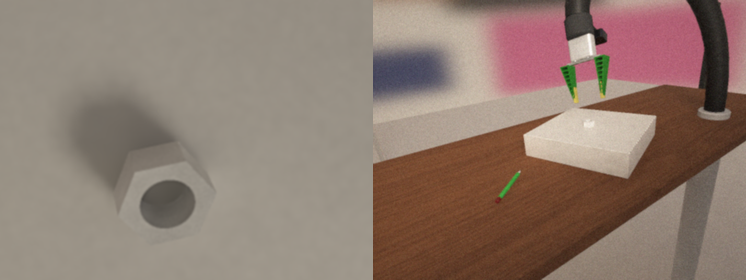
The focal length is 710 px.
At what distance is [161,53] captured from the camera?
0.657ft

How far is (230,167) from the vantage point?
0.723ft

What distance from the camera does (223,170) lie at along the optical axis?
0.723ft

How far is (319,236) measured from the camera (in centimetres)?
23.9

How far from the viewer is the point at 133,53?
0.199 metres

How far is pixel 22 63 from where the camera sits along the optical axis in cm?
19.4

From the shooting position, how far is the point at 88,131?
0.206 meters
